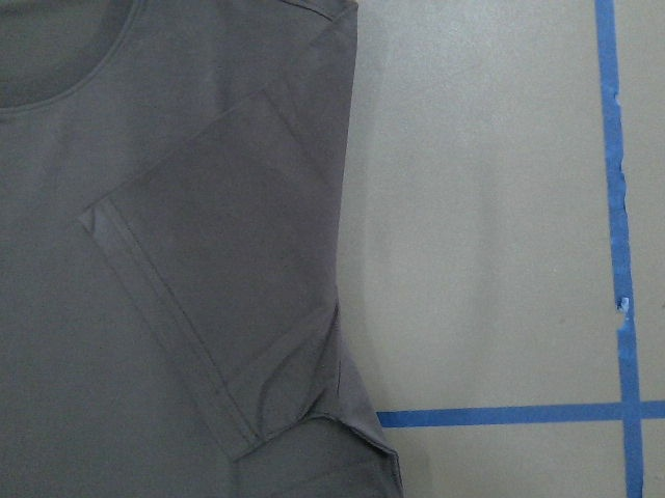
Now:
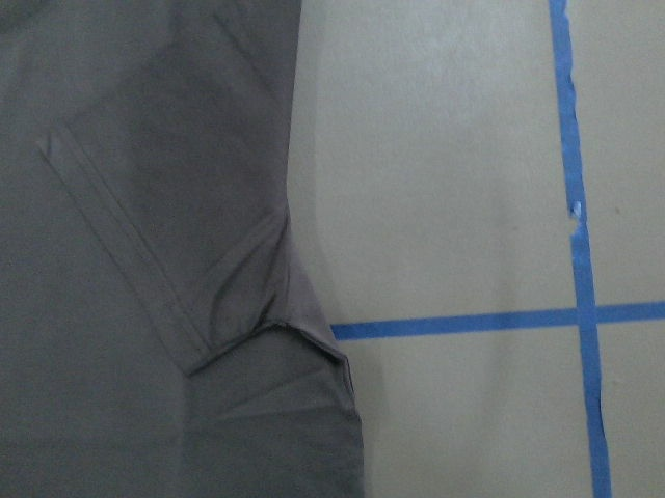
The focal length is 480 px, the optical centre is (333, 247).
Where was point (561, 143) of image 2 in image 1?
[611, 238]
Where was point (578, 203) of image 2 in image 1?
[625, 298]
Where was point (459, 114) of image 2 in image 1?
[510, 205]
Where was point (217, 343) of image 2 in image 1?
[263, 427]
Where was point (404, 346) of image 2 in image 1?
[450, 434]
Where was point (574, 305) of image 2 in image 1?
[619, 400]
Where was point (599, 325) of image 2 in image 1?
[643, 421]
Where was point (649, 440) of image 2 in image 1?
out of view
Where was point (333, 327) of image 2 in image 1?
[378, 414]
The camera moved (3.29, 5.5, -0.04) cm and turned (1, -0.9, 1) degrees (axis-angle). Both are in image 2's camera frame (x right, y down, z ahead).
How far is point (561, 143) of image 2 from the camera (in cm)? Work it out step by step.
In image 1: (611, 238)
Lens distortion: small
Without the rotation = (611, 238) rotated by (-1, 0.9, -1) degrees = (621, 241)
Parallax in y = 241 - 143 = 98 px
Pixels from centre = 241 - 247 = -6 px
Depth = (focal length * move down - pixels from centre * move ahead) / parallax = (480 * 5.5 - (-6) * (-0.04)) / 98 = (2640 - 0.24) / 98 = 2639.76 / 98 = 26.9 cm
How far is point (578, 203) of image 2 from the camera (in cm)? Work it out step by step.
In image 1: (625, 298)
Lens distortion: small
Without the rotation = (625, 298) rotated by (-1, 0.9, -1) degrees = (637, 302)
Parallax in y = 302 - 203 = 99 px
Pixels from centre = 302 - 247 = 55 px
Depth = (focal length * move down - pixels from centre * move ahead) / parallax = (480 * 5.5 - 55 * (-0.04)) / 99 = (2640 - (-2.2)) / 99 = 2642.2 / 99 = 26.7 cm
